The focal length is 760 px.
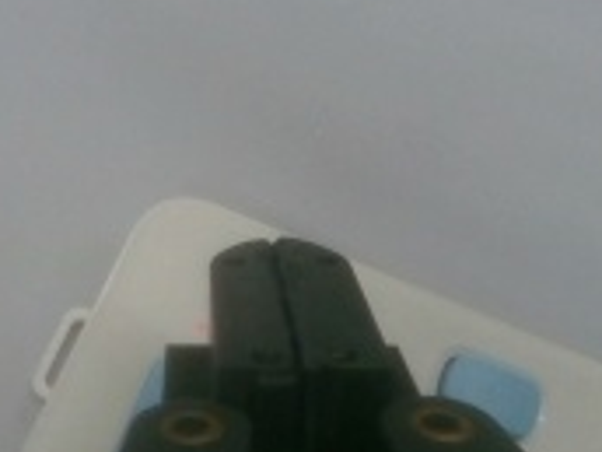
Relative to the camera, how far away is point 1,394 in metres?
0.16

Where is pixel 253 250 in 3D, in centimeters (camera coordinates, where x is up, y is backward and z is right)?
(-0.4, -11.7, -0.8)

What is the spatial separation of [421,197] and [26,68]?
0.342ft

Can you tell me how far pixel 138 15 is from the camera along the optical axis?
198mm

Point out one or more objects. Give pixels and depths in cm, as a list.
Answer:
- box (547, 439): 14.4 cm

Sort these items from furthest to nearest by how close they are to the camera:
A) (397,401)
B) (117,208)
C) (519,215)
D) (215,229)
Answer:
1. (519,215)
2. (117,208)
3. (215,229)
4. (397,401)

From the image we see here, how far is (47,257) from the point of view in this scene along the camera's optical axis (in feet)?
0.56

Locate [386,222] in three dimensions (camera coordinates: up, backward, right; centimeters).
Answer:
(0.1, -19.0, 2.0)

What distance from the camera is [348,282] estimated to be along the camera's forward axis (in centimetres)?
10.0

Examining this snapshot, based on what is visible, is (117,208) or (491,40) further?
(491,40)

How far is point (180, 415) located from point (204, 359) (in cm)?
1.5

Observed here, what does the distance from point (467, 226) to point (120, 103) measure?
9.1 centimetres

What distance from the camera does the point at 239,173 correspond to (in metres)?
0.19

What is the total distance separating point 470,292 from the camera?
0.19 meters

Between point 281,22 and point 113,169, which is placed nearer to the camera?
point 113,169

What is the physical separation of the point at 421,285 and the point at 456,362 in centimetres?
4.2

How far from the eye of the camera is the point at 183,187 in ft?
0.60

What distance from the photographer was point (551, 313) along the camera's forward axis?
0.19 m
